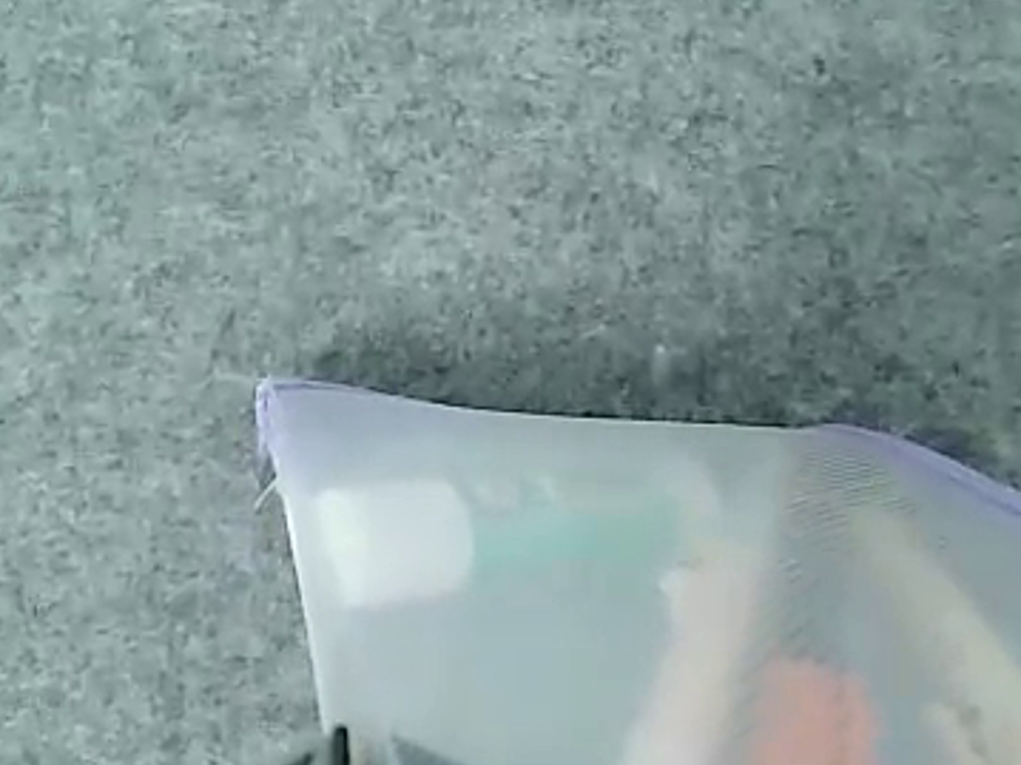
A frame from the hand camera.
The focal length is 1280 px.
To avoid crossing, the arm entering from the image's left edge should take which object, the white eraser or the pouch? -> the white eraser
For someone standing across from the camera and looking straight back at it, is the white eraser to the left or right of the pouch? -> right
